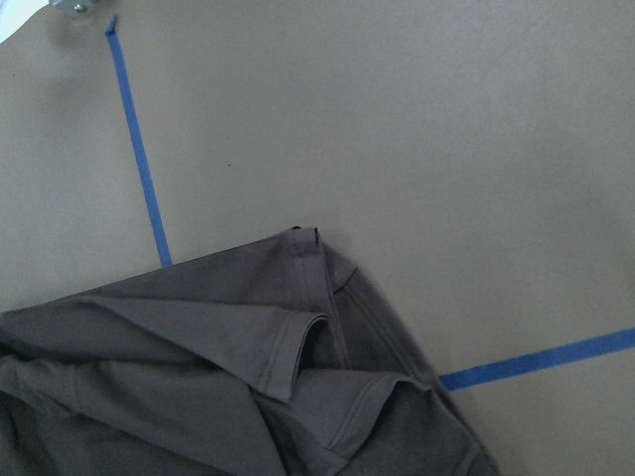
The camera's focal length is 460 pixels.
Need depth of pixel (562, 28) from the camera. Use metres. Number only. 0.270
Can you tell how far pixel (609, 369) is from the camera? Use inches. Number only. 9.7
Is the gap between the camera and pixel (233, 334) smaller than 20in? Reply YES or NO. YES
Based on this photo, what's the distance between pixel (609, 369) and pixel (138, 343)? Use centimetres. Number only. 30.5
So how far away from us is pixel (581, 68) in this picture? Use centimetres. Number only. 26.5
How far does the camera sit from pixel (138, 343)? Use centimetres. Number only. 33.9
